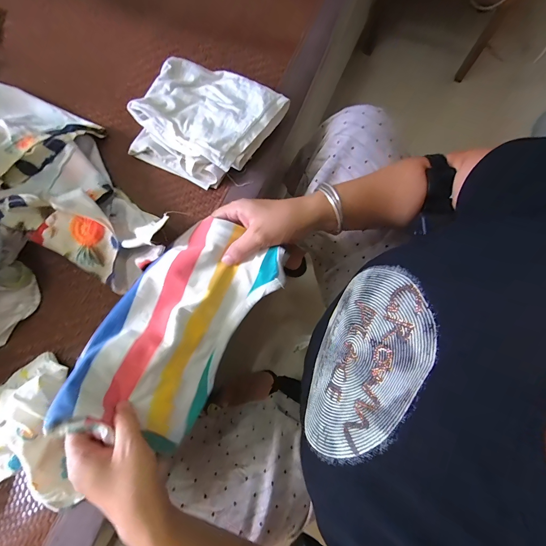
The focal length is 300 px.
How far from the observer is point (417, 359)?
0.716ft

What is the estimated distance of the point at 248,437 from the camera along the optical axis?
0.44m

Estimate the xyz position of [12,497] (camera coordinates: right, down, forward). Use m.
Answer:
(-0.300, 0.259, 0.332)

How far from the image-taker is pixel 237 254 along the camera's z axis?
1.107 feet

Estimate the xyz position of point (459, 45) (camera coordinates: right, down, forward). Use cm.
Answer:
(71.4, -86.8, 117.2)

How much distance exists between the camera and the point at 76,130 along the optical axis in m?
0.43

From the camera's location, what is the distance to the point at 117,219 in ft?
1.42

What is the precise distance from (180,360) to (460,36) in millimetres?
1509

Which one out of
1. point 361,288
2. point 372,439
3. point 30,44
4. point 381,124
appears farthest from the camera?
point 30,44

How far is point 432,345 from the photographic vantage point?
0.21m

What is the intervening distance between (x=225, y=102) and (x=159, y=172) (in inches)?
5.68

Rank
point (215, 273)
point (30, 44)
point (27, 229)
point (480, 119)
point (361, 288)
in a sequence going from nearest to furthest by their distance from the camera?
point (361, 288), point (215, 273), point (27, 229), point (30, 44), point (480, 119)

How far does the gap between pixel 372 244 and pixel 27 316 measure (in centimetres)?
49.8

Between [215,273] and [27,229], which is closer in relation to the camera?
[215,273]

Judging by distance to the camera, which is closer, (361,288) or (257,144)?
(361,288)

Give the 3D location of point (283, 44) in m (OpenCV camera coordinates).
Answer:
(0.017, -0.401, 0.537)

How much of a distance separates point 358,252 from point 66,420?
422 mm

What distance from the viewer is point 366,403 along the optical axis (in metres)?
0.23

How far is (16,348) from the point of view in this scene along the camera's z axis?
1.256 ft

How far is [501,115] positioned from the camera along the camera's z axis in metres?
1.46

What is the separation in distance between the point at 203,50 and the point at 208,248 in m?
0.39

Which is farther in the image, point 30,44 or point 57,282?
point 30,44

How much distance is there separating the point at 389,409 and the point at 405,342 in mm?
52
